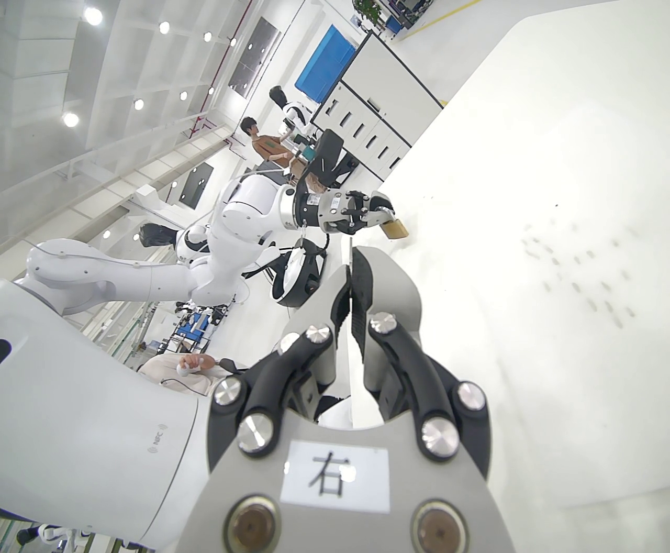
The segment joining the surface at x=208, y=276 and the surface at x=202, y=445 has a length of 344 mm.
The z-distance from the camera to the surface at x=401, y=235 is 449 mm.
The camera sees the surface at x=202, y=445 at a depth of 404 mm.
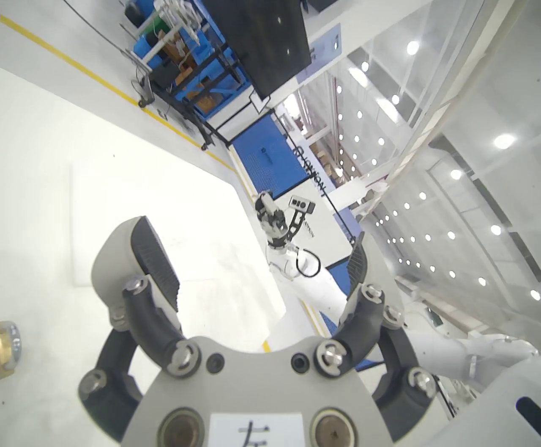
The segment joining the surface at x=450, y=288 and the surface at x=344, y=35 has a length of 6932 mm.
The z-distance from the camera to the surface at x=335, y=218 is 3265 mm.
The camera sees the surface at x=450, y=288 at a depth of 5590 mm.
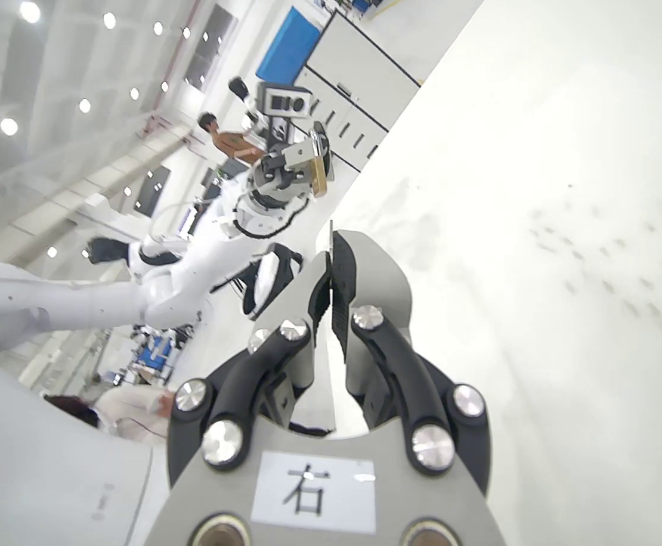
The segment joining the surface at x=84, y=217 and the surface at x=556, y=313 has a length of 7916 mm.
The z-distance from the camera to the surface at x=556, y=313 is 200 mm.
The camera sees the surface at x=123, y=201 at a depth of 6601 mm.
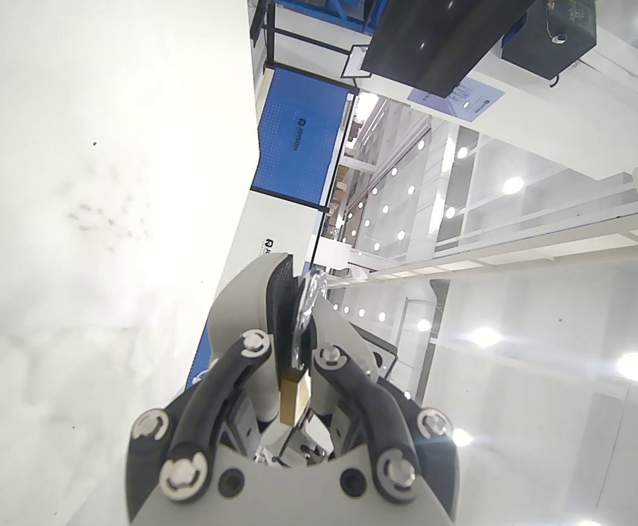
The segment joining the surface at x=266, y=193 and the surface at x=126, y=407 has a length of 3213 mm.
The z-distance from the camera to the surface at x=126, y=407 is 323 mm.
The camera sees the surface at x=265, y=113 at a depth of 3420 mm.
